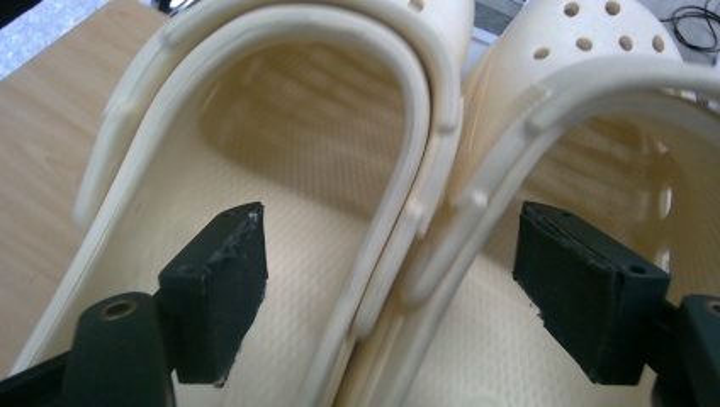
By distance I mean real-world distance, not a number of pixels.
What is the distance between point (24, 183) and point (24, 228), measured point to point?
0.044 metres
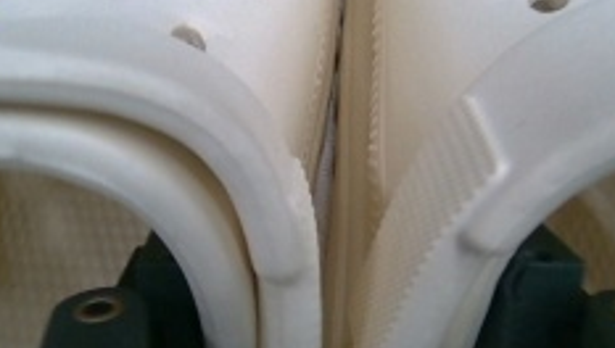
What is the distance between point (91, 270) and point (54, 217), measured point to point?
0.018 metres
